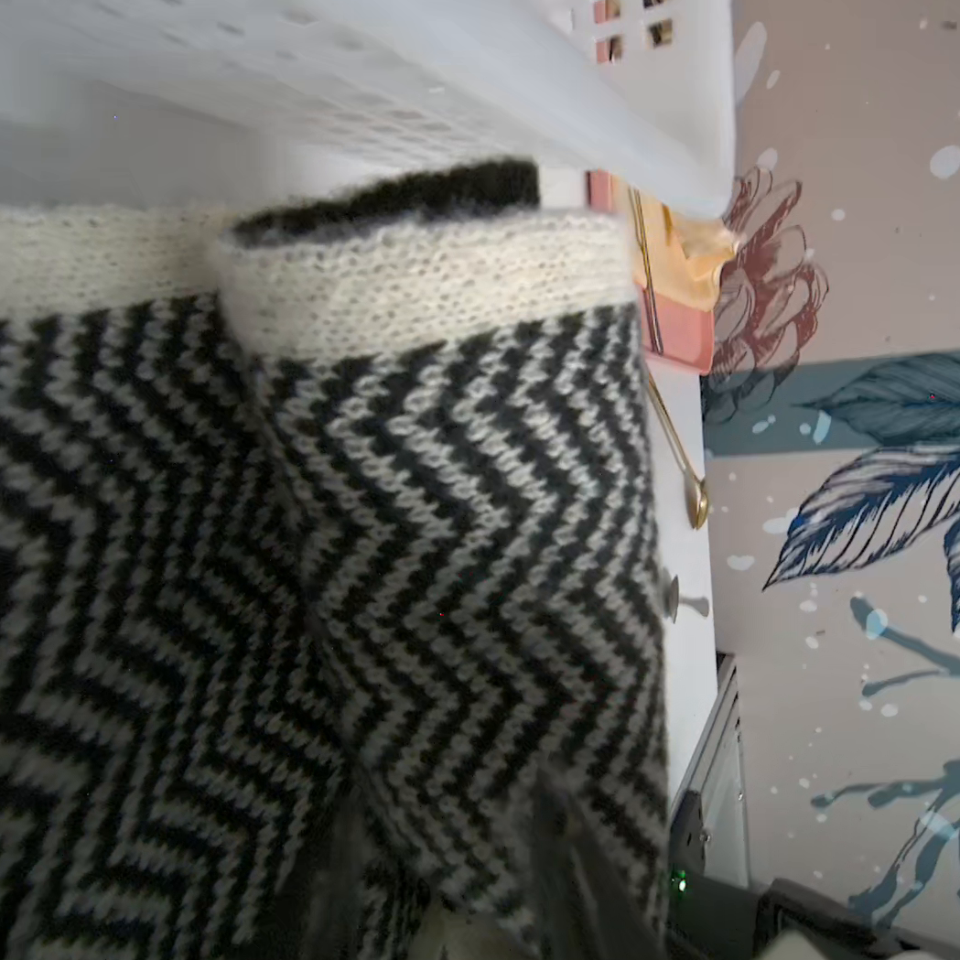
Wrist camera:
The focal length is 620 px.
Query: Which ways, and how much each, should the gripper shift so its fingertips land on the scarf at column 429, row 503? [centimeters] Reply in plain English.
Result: Go 0.3 centimetres left, 4.4 centimetres up and 1.6 centimetres forward.
